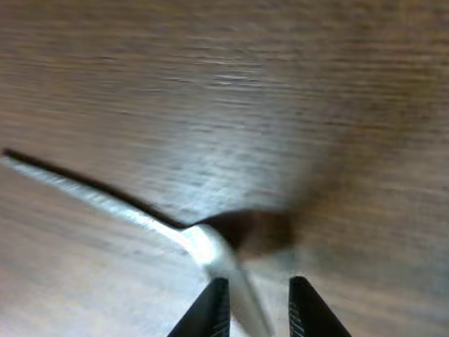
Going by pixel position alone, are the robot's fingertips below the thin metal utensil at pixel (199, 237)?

yes

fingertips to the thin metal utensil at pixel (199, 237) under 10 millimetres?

no

